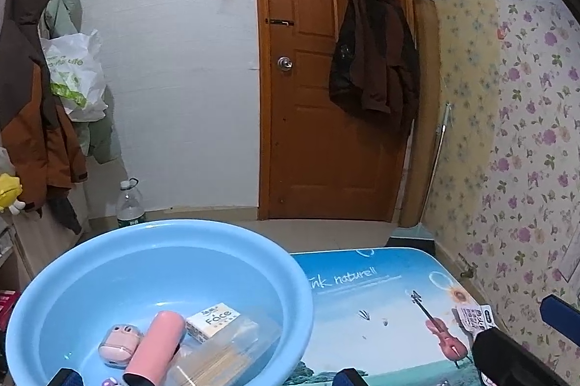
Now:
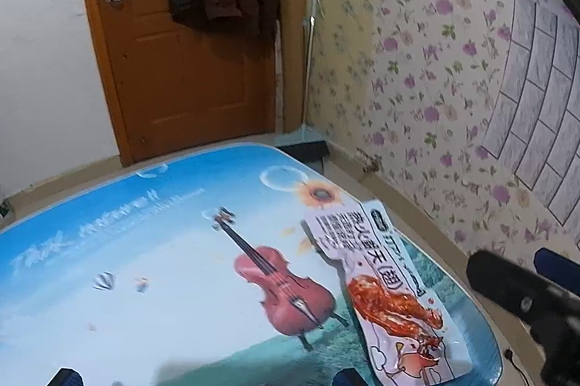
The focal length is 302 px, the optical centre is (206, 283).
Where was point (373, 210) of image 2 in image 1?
[486, 310]
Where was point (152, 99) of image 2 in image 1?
[298, 166]
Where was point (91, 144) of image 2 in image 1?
[238, 190]
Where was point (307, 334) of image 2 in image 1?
[457, 362]
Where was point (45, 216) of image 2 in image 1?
[298, 258]
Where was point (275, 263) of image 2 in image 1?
[443, 327]
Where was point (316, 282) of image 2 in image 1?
[460, 340]
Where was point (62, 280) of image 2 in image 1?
[335, 307]
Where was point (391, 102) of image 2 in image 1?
[495, 217]
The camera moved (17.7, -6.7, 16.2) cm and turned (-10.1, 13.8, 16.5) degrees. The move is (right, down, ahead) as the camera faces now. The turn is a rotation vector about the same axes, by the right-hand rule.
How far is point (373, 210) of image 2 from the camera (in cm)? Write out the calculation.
Match in image 1: (486, 310)
Lens distortion: too large to triangulate
Depth by eye ≈ 21.6 cm
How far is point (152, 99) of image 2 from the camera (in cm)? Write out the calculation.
Match in image 1: (298, 166)
Lens distortion: too large to triangulate
Depth by eye ≈ 126.0 cm
